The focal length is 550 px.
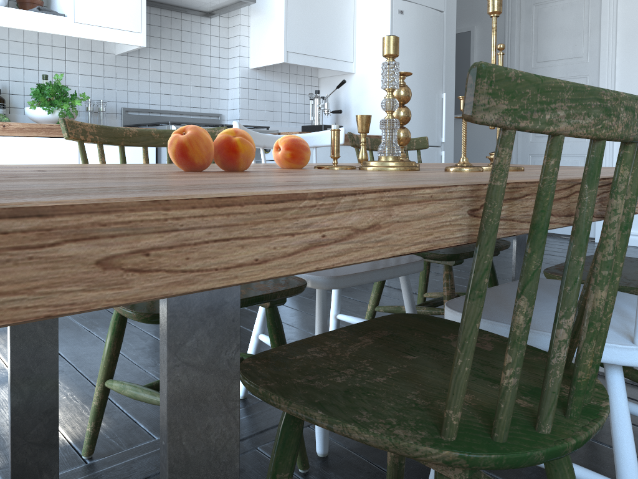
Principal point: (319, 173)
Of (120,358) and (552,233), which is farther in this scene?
(552,233)

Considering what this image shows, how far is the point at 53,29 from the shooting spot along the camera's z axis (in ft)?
8.89

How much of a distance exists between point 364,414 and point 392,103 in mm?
757

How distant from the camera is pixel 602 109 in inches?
20.8

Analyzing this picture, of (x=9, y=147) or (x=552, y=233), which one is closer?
(x=9, y=147)

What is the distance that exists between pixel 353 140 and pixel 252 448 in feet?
3.36

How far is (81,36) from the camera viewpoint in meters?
2.80

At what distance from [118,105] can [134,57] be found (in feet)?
1.04

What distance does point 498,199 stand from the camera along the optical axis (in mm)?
506

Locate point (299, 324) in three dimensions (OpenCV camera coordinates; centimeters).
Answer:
(-8, 66, 242)

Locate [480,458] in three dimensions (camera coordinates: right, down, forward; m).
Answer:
(0.16, 0.29, 0.56)

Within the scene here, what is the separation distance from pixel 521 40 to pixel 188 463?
5.58m

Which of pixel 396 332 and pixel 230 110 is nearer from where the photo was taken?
pixel 396 332

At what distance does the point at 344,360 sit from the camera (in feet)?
2.65

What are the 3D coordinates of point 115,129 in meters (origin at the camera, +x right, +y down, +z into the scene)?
(-0.52, -0.11, 1.41)

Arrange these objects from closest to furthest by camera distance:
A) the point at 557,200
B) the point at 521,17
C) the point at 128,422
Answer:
the point at 557,200 < the point at 128,422 < the point at 521,17

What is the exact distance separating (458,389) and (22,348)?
30.8 inches

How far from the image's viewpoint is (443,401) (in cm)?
68

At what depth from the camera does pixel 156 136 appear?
1.49 metres

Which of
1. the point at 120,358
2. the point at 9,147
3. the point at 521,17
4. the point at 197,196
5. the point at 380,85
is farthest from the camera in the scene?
the point at 521,17

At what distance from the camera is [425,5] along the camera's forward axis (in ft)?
12.8

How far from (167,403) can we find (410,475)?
3.23 ft

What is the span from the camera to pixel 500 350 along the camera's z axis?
0.86 meters
